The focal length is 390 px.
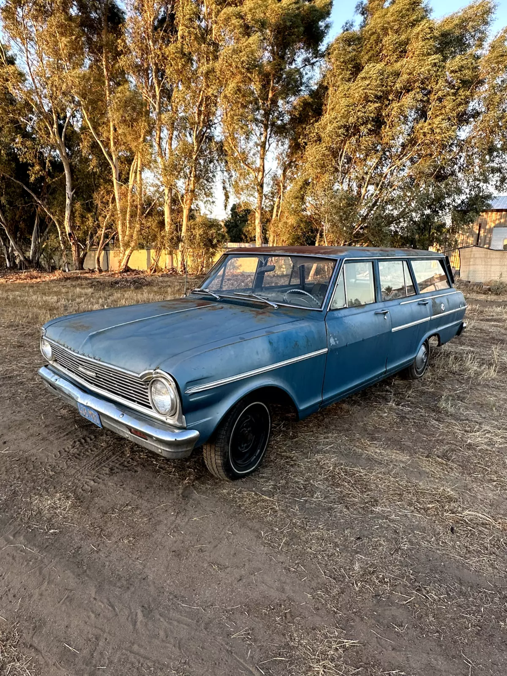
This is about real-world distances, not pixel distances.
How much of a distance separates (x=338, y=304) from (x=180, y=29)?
57.1 ft

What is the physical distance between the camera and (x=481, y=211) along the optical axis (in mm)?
16594

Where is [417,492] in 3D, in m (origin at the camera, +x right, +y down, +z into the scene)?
(1.18, 1.11, 2.80)

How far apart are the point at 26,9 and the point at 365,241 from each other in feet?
53.9

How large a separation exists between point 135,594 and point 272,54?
19.5 m

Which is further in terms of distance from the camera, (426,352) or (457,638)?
(426,352)

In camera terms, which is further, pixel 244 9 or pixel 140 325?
pixel 244 9

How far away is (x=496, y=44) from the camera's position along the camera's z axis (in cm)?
1376

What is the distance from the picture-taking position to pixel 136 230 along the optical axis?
19.2 m

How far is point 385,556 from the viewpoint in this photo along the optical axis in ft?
7.34

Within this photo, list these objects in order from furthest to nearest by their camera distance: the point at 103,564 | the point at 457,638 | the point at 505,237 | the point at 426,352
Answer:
the point at 505,237
the point at 426,352
the point at 103,564
the point at 457,638

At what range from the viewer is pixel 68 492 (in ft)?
8.75

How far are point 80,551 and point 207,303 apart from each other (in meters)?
2.23

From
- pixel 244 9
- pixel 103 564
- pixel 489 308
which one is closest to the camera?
pixel 103 564

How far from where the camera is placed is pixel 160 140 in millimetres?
17859

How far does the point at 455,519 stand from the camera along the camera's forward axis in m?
2.54

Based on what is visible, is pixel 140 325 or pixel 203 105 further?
pixel 203 105

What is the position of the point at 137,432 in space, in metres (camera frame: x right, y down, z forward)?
(-0.73, 0.59, 2.43)

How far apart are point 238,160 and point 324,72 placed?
16.9ft

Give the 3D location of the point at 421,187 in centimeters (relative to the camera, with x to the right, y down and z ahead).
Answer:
(651, -585, 1516)

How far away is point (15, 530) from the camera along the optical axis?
2.32 meters

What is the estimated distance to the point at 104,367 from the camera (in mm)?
2645

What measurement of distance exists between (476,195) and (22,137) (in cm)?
2080
